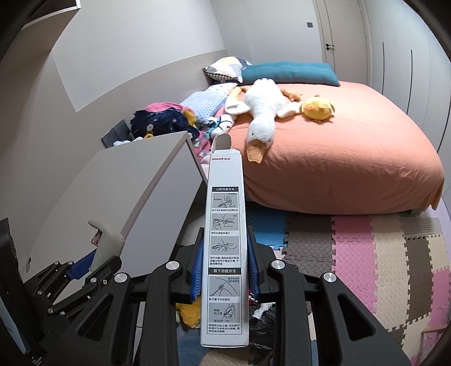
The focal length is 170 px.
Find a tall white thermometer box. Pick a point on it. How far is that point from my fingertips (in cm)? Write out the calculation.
Where the fingertips would meet: pixel (227, 237), depth ≈ 12.9 cm
Tall white thermometer box: pixel (225, 253), depth ≈ 9.5 cm
Ahead = object depth - fingertip depth = 9.5 - 12.9 = -3.4 cm
Right of the fingertips ≈ -0.1 cm
Down from the fingertips ≈ 0.0 cm
Total distance = √(ahead² + right² + down²) = √((-3.4)² + (-0.1)² + 0.0²) = 3.4 cm
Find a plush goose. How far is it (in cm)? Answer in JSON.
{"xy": [262, 112], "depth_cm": 85.1}
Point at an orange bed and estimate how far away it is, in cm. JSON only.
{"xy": [338, 157], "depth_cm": 67.7}
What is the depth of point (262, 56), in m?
2.06
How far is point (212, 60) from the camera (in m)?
1.67
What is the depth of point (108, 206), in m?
0.31
